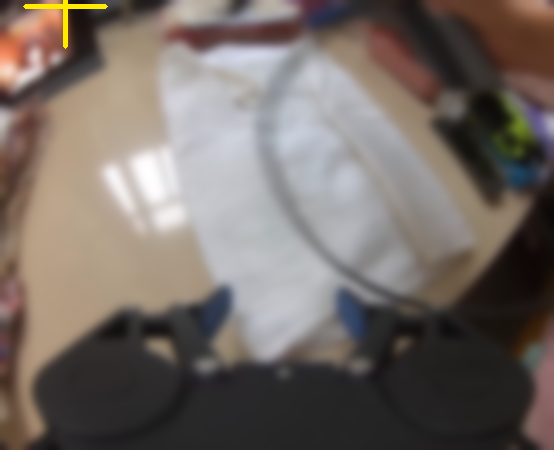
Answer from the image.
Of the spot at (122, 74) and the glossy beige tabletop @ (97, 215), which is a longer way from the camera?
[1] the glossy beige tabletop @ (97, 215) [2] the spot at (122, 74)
2
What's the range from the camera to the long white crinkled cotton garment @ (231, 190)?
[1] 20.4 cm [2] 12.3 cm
1
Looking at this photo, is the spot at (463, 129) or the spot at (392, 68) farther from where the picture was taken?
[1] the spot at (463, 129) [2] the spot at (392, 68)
2
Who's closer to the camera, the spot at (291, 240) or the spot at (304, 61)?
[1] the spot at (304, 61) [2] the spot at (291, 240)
2
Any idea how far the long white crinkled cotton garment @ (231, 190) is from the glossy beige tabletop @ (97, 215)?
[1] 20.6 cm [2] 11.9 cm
2
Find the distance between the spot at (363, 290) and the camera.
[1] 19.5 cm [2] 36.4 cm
1
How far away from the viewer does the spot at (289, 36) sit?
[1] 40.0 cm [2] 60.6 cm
1
